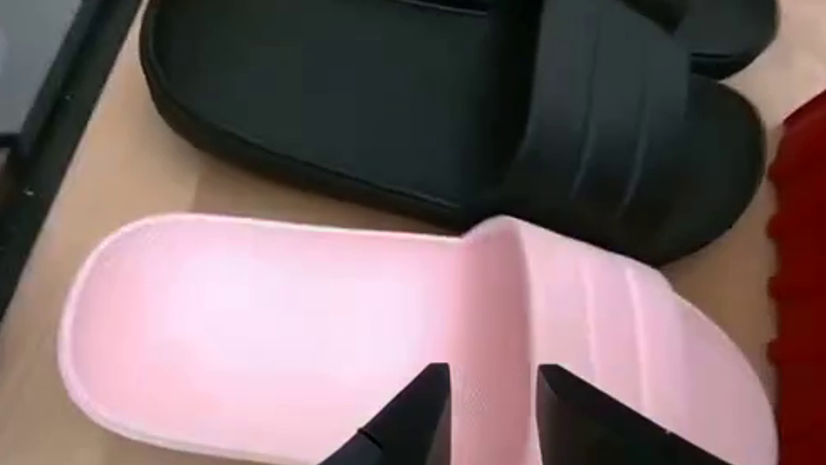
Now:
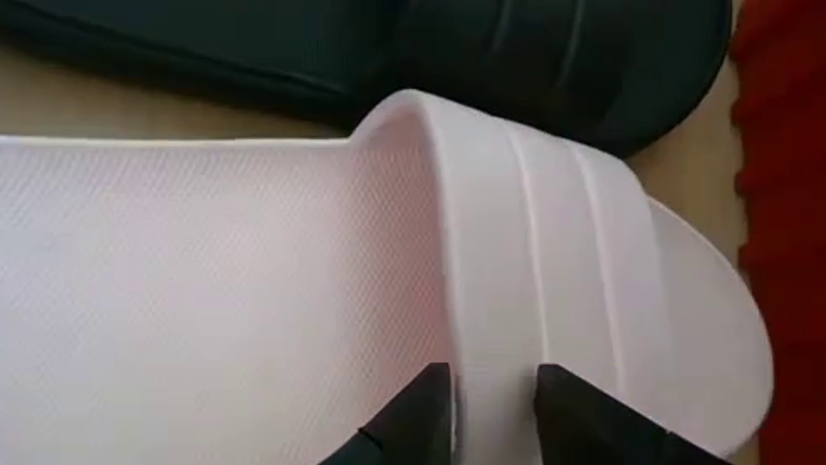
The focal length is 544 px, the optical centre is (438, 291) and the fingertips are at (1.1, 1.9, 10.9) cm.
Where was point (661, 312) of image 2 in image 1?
[688, 393]
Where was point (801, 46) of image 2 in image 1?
out of view
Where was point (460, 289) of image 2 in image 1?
[537, 358]
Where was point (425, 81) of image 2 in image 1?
[522, 208]
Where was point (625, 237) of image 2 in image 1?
[659, 327]
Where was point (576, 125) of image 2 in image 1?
[629, 243]
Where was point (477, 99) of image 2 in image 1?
[559, 225]
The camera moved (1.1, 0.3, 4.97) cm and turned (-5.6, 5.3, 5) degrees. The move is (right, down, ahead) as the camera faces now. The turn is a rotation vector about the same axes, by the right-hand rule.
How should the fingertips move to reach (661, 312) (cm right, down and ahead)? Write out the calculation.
Match in image 1: (688, 393)
Lens distortion: small
Corrected for the turn = (688, 393) rotated by (5.6, -5.3, -5) degrees = (632, 317)
Parallax in x = 632 - 661 = -29 px
Pixels from centre = 632 - 438 = 194 px
Depth = (focal length × move right - pixels from centre × move ahead) / parallax = (544 × 1.1 - 194 × 4.97) / (-29) = (598.4 - 964.18) / (-29) = -365.78 / (-29) = 12.6 cm
Right of the camera = (x - centre x) × depth / focal length = (661 - 438) × 12.6 / 544 = 5.2 cm
Down from the camera = (y - centre y) × depth / focal length = (312 - 291) × 12.6 / 544 = 0.5 cm
From the fingertips = (right, down, depth) - fingertips = (5.2, 0.5, 12.6) - (1.1, 1.9, 10.9) = (4.1, -1.4, 1.7) cm
Between the fingers? no
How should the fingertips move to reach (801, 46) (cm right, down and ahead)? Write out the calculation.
Match in image 1: out of view, so can't triangulate
Depth by eye ≈ 20.3 cm
Right of the camera ≈ 13.8 cm
Down from the camera ≈ -9.3 cm
From the fingertips = (right, down, depth) - fingertips = (13.8, -9.3, 20.3) - (1.1, 1.9, 10.9) = (12.7, -11.2, 9.4) cm
Between the fingers? no
